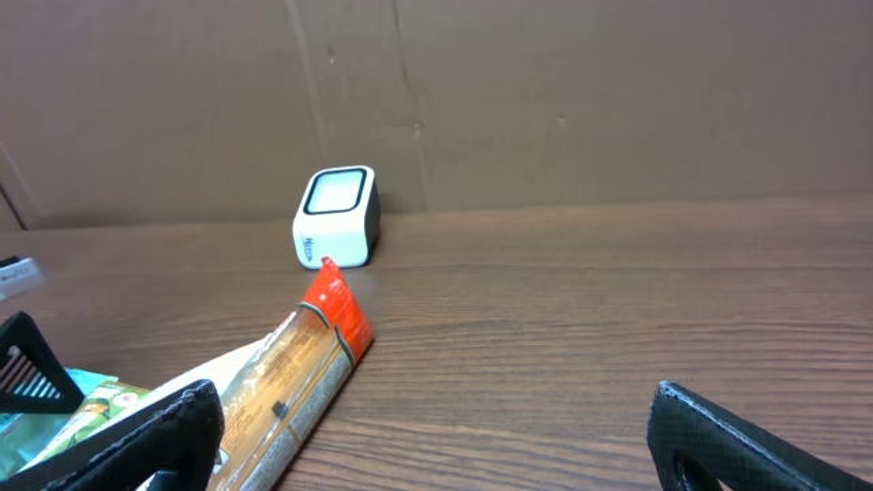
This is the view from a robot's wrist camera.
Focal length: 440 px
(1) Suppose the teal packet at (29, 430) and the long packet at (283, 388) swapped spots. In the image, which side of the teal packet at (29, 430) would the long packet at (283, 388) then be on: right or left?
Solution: Left
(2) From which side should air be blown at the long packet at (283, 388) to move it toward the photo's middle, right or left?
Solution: Left
